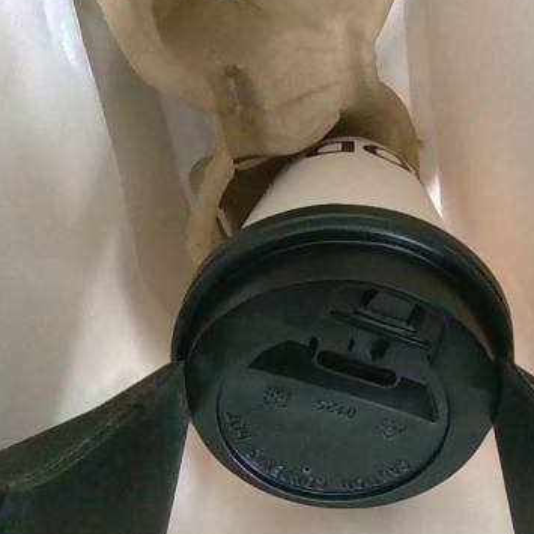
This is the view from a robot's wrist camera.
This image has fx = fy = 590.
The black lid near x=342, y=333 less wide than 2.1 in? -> No.
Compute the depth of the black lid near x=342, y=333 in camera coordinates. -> 129 mm.
